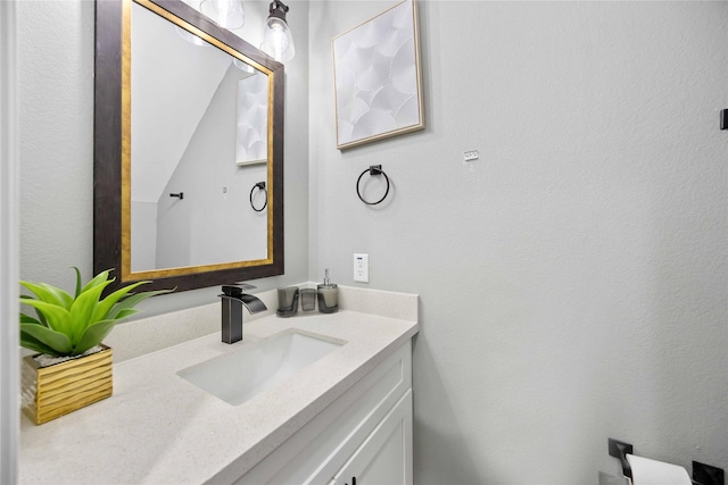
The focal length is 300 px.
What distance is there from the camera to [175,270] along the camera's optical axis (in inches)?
35.9

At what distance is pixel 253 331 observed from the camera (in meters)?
1.06

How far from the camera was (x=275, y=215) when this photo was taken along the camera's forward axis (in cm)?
124

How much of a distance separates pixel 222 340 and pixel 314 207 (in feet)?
2.30

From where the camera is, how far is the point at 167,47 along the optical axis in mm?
900

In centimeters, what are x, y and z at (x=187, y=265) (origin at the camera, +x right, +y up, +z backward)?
(-57, -7, -95)

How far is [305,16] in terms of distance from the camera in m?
1.40

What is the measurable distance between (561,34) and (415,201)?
0.66 metres

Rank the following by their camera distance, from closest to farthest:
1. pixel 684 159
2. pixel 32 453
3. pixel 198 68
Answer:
pixel 32 453, pixel 684 159, pixel 198 68

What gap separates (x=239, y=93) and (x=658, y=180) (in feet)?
4.42

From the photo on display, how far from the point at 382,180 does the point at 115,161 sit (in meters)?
0.85

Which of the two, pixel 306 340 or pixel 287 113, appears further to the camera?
pixel 287 113

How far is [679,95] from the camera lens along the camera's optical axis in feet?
2.47

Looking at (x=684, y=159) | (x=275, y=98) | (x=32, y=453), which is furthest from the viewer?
(x=275, y=98)

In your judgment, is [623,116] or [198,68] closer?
[623,116]

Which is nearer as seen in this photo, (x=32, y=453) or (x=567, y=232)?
(x=32, y=453)

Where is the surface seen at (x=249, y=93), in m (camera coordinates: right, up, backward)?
(-0.44, 0.58, -1.15)

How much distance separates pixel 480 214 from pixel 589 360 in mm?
539

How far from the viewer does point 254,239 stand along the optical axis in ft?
3.84

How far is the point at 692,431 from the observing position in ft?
2.48

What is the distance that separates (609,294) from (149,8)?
5.07 ft

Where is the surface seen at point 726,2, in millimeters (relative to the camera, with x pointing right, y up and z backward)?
(870, 577, -712)

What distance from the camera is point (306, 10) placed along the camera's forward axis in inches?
55.6
